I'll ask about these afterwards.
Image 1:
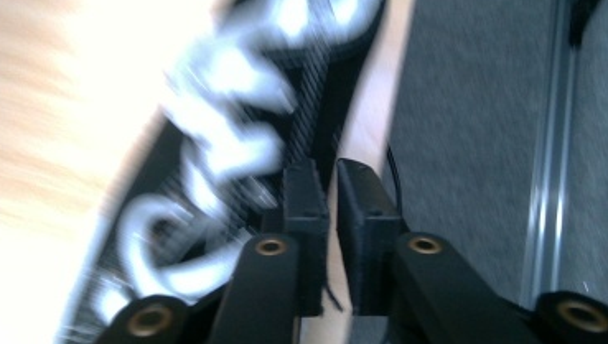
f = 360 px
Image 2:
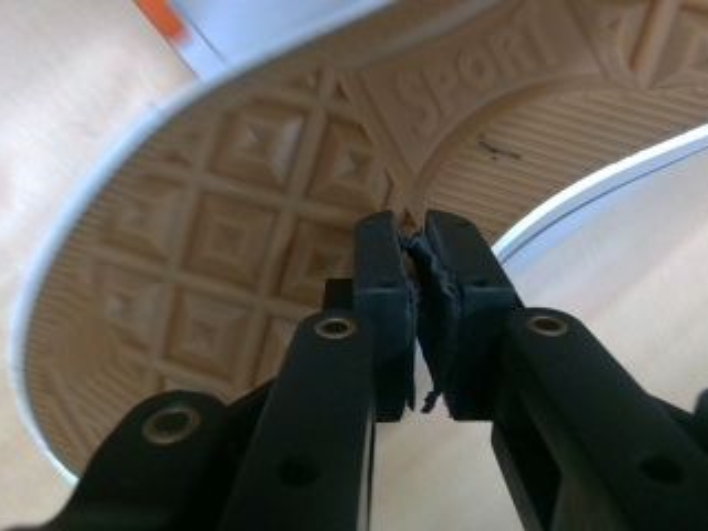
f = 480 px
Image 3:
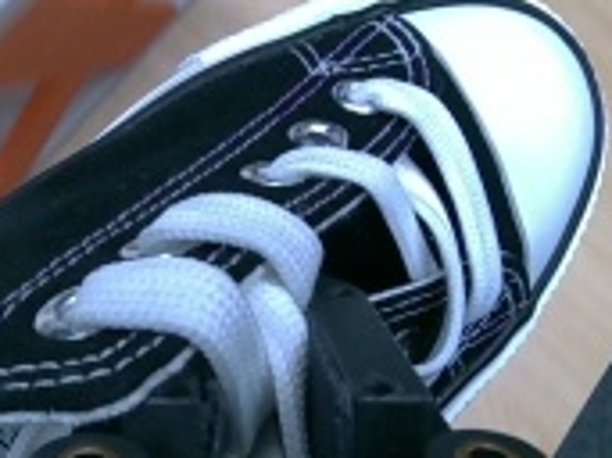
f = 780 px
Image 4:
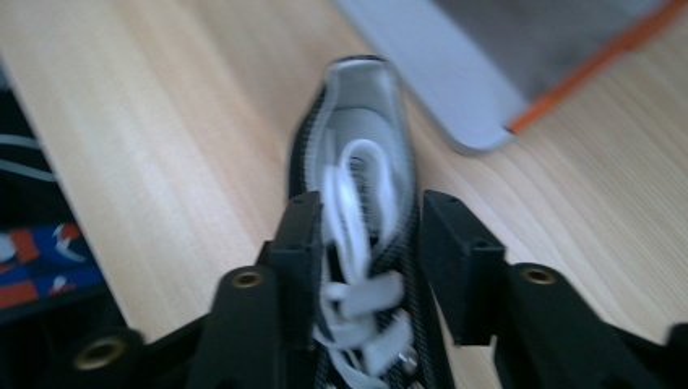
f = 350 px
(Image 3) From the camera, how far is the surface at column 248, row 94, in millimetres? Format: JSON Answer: {"answer_mm": 131}
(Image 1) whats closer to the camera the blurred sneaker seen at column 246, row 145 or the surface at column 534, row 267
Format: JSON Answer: {"answer": "blurred sneaker seen at column 246, row 145"}
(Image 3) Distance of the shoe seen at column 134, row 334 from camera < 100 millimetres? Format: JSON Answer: {"answer": true}
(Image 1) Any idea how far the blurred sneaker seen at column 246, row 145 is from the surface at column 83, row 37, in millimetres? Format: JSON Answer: {"answer_mm": 108}
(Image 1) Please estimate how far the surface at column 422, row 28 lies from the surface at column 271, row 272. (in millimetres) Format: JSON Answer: {"answer_mm": 969}
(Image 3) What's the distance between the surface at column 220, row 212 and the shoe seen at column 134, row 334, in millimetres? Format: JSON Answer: {"answer_mm": 21}
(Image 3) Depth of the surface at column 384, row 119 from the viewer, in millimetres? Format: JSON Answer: {"answer_mm": 138}
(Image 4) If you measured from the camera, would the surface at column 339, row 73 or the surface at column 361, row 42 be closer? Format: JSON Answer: {"answer": "surface at column 339, row 73"}
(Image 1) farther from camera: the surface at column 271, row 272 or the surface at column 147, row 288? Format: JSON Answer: {"answer": "surface at column 147, row 288"}
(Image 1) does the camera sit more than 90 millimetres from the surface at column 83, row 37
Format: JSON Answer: {"answer": true}
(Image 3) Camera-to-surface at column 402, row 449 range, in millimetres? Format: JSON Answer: {"answer_mm": 77}
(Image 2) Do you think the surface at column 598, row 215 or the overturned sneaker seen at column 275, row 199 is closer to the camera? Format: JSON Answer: {"answer": "overturned sneaker seen at column 275, row 199"}
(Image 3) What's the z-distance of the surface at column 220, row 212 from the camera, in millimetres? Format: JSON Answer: {"answer_mm": 99}
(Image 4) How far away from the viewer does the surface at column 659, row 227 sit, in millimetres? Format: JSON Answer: {"answer_mm": 215}
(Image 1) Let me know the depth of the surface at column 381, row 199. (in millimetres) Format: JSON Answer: {"answer_mm": 80}
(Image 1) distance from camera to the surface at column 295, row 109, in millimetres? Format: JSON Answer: {"answer_mm": 170}
